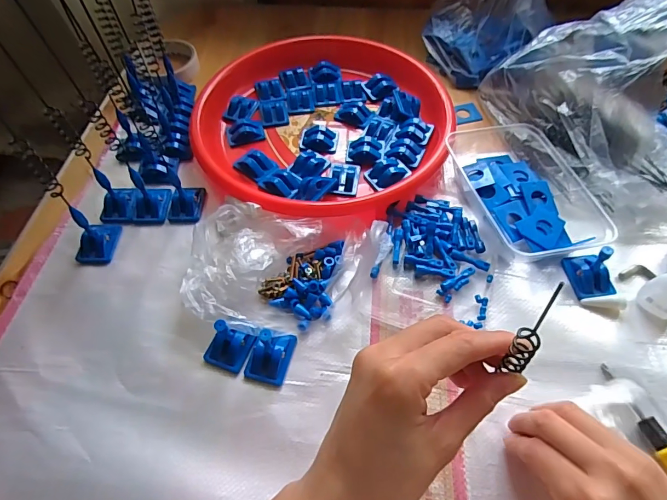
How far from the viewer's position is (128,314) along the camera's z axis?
0.374 m

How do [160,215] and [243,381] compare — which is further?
[160,215]

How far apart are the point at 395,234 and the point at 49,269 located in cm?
34.5

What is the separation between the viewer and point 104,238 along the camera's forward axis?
1.339 ft

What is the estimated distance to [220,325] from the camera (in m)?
0.323

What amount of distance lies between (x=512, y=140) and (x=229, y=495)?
46.0cm

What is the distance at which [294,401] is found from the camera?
332 mm

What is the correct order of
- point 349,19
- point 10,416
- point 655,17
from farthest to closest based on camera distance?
point 349,19
point 655,17
point 10,416

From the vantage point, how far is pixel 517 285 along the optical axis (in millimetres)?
390

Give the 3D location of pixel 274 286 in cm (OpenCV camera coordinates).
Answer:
(-5.5, 3.4, 38.1)

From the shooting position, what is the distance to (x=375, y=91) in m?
0.537

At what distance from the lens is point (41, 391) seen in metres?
0.332

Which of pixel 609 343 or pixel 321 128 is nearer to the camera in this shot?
pixel 609 343

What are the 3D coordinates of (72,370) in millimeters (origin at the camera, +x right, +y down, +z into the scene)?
(-220, 101, 344)

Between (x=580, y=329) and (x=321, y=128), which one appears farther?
(x=321, y=128)

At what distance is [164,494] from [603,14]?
1.961 feet

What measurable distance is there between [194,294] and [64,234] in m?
0.190

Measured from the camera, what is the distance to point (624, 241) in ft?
1.365

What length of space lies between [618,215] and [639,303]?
0.098 metres

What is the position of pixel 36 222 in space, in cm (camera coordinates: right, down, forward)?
(-31.5, -2.9, 43.5)

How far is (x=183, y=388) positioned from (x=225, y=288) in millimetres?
89

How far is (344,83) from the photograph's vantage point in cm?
53.4

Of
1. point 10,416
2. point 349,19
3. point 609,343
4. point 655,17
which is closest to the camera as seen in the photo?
point 10,416
